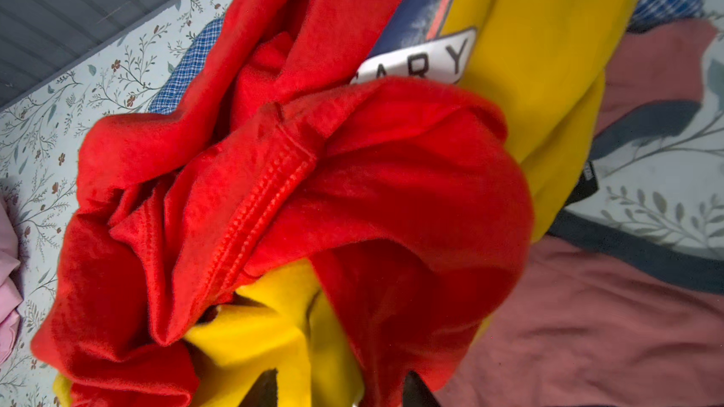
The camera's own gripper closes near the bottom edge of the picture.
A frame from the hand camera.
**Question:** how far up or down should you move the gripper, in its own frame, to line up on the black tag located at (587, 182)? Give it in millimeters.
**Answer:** up 34 mm

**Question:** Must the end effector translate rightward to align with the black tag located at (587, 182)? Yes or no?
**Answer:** yes

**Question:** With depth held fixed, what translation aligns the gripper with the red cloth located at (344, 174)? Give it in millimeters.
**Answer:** right 3 mm, up 54 mm

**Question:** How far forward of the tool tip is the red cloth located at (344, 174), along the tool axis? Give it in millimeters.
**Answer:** 45 mm

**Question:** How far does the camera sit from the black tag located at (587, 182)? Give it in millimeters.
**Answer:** 161 mm

